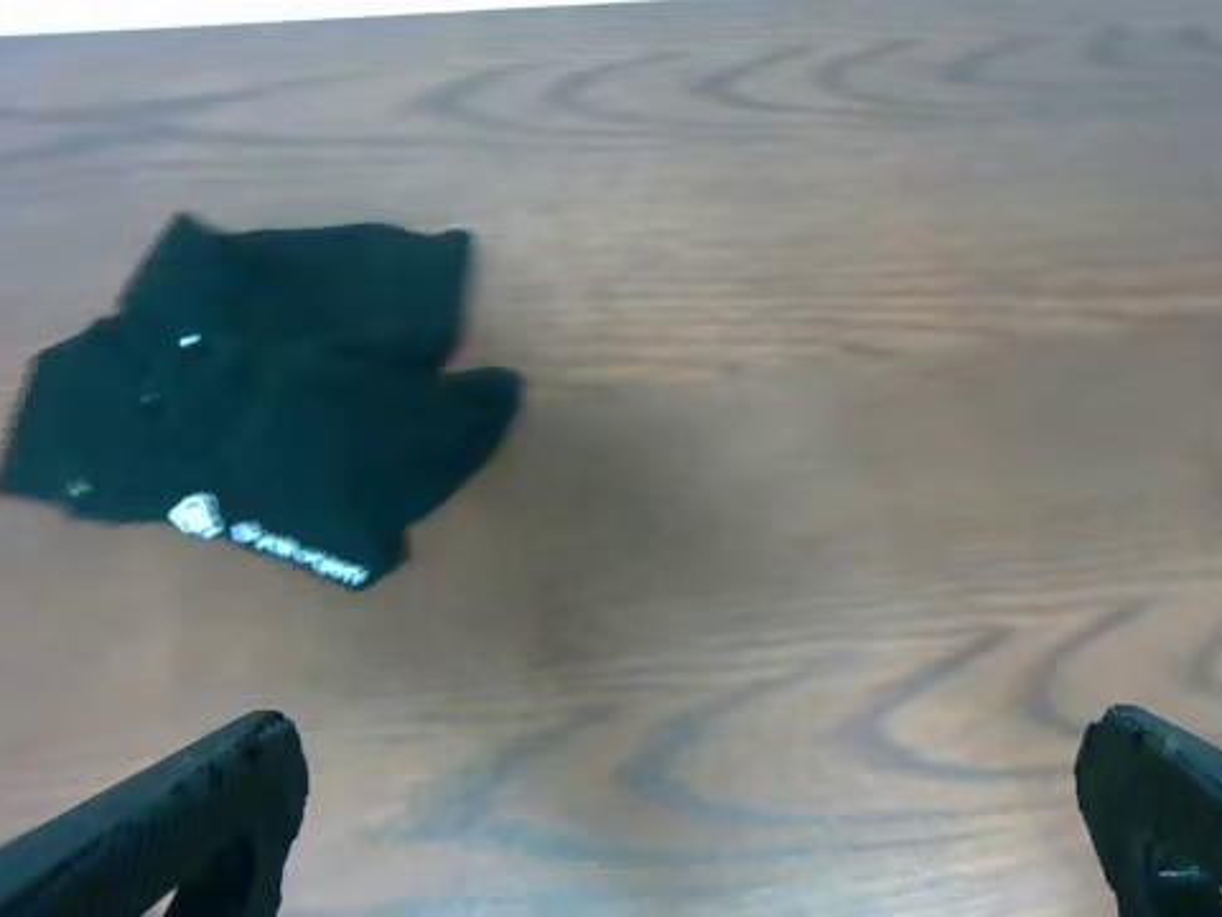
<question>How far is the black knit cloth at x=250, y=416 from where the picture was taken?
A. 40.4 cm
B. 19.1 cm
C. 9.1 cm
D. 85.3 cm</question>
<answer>A</answer>
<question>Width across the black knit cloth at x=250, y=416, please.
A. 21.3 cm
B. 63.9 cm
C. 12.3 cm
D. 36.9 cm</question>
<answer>A</answer>
